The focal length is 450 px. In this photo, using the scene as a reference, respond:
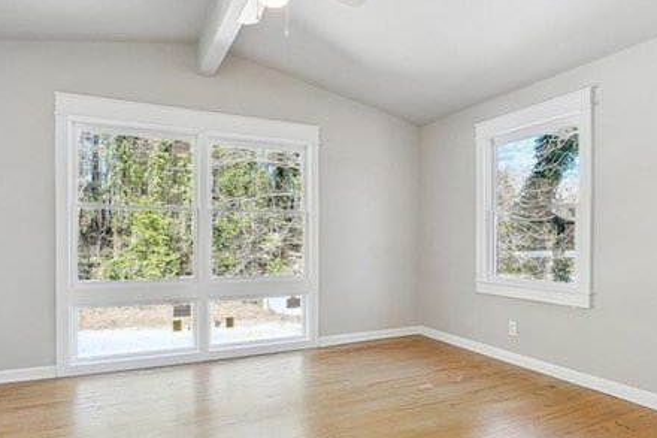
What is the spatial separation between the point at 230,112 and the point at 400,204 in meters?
2.22

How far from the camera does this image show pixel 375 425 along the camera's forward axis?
9.27 ft

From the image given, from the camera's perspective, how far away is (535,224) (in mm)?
4131

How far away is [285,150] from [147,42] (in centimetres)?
163

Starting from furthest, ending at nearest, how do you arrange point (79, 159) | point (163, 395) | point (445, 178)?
point (445, 178), point (79, 159), point (163, 395)

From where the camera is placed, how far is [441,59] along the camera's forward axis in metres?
3.94

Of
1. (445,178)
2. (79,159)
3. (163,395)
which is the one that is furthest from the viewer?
(445,178)

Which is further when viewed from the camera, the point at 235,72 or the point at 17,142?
the point at 235,72

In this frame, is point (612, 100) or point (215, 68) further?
point (215, 68)

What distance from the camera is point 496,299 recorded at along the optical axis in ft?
14.4

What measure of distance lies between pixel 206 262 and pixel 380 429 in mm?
2387

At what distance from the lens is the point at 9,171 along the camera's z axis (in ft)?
12.2

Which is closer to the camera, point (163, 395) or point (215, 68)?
point (163, 395)

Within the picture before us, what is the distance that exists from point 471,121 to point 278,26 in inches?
85.9

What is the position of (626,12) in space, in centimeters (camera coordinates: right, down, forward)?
(192, -132, 296)

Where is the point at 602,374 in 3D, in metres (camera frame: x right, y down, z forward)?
(2.11, 1.20, 3.40)

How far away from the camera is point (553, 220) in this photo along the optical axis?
3.95 metres

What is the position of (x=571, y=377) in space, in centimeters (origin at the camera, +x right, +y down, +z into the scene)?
(199, 130, 362)

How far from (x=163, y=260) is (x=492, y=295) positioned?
3.22 m

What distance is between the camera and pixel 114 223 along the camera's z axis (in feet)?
13.4

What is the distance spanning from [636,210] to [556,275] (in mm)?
884

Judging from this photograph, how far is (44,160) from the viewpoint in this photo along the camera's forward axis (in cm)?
382

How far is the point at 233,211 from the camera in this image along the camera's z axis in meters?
4.57
